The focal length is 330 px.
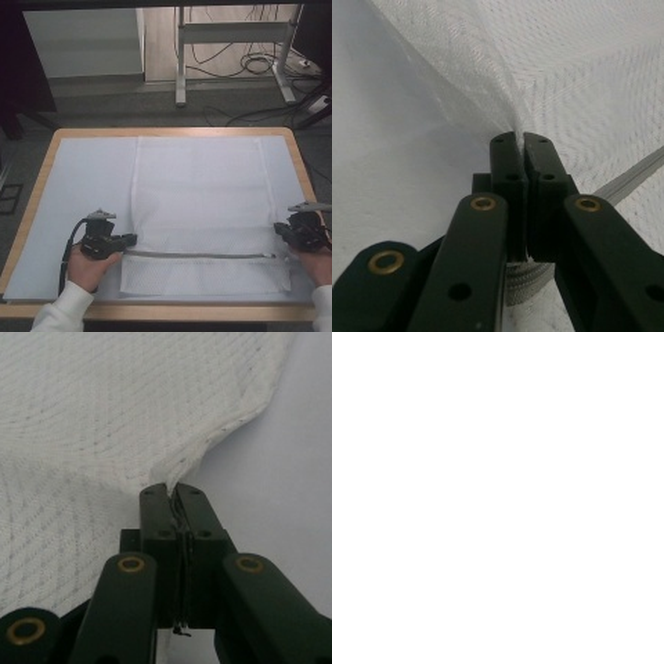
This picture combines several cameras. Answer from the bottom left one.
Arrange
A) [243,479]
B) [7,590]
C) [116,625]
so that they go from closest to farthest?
1. [116,625]
2. [7,590]
3. [243,479]

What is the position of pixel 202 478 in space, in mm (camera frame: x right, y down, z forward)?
(16, -9, 151)

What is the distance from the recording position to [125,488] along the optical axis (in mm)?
129

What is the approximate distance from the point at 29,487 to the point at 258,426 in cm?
11.1

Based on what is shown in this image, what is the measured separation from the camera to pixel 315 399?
171 mm

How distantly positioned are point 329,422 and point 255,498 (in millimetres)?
58

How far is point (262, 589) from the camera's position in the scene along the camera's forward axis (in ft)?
0.21

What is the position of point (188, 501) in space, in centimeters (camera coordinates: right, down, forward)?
(0.6, 0.1, 9.8)

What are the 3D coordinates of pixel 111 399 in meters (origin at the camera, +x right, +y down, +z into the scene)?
(-0.028, -0.051, 0.168)

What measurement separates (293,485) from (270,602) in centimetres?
10.3

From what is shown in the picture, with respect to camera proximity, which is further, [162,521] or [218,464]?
[218,464]

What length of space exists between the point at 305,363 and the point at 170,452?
0.10m

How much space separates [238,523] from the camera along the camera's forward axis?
5.72 inches

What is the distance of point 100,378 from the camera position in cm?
17.4

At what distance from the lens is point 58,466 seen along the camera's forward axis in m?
0.14

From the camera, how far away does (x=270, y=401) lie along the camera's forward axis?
0.17m

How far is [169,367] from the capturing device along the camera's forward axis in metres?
0.17

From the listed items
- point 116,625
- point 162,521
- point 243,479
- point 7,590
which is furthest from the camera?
point 243,479

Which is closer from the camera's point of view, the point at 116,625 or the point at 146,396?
the point at 116,625

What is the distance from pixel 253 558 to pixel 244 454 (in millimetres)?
92

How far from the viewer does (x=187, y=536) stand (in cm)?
8.4

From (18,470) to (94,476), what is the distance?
0.118 ft
